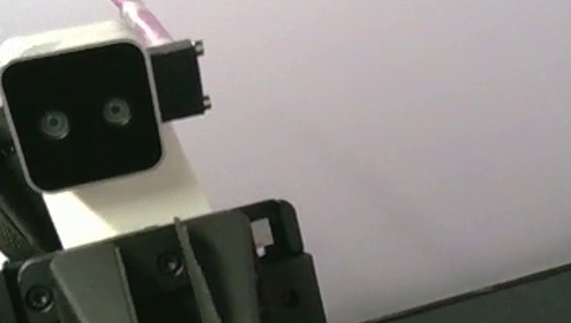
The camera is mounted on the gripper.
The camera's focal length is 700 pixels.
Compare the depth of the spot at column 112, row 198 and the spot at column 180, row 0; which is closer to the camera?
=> the spot at column 112, row 198
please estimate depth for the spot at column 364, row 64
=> roughly 29.3 inches
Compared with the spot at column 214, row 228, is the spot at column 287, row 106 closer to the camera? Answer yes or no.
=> no
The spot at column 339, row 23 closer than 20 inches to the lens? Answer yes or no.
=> no
